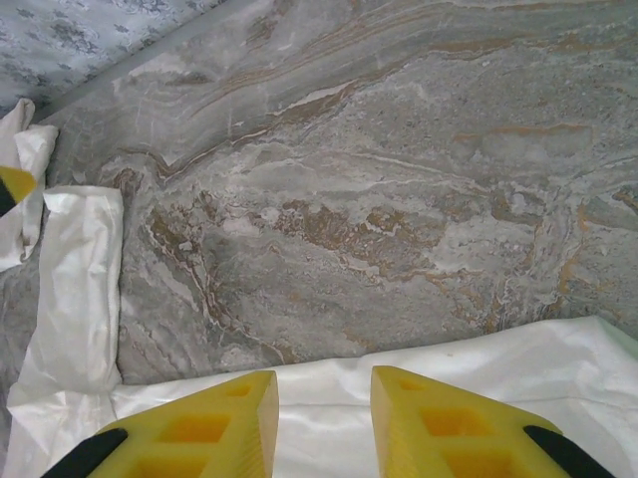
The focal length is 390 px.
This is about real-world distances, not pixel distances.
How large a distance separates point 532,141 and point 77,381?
1.411 ft

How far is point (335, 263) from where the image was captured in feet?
0.85

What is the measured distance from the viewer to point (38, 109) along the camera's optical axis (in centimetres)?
54.0

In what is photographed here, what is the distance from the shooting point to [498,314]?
20.5cm

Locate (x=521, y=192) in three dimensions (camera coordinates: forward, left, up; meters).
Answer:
(0.207, -0.108, 0.025)

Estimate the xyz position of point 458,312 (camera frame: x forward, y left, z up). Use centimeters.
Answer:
(21.6, -7.6, -4.0)

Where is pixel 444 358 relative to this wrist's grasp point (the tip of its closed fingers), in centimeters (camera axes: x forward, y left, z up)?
(11.9, -6.7, -3.0)

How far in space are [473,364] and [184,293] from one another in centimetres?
23.3

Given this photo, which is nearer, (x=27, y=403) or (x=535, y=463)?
(x=535, y=463)

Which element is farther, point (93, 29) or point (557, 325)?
point (93, 29)

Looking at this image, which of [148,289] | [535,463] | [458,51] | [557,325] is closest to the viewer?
[535,463]

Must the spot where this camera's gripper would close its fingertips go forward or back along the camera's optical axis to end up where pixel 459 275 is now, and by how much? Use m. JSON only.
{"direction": "forward", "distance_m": 0.125}

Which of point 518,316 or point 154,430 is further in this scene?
point 518,316

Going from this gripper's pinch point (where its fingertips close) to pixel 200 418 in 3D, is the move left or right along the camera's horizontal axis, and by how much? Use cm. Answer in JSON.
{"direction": "left", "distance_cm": 2.3}

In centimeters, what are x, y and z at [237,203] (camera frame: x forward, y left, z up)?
(31.2, 6.6, 2.9)

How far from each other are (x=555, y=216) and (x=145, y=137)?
1.196 ft

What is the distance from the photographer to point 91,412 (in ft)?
1.11

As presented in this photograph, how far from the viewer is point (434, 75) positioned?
9.48 inches

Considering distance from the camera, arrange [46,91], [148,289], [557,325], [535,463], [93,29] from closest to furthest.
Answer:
[535,463] < [557,325] < [148,289] < [93,29] < [46,91]

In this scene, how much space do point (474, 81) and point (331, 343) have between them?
18.3cm

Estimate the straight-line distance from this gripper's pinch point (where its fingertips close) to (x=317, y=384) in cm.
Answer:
16.8

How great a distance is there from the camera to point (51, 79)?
49.1cm

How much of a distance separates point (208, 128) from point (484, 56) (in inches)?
8.91

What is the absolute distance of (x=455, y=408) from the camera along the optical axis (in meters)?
0.07

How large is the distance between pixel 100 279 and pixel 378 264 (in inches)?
11.46

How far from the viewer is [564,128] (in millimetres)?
200

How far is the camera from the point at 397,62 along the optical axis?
10.06 inches
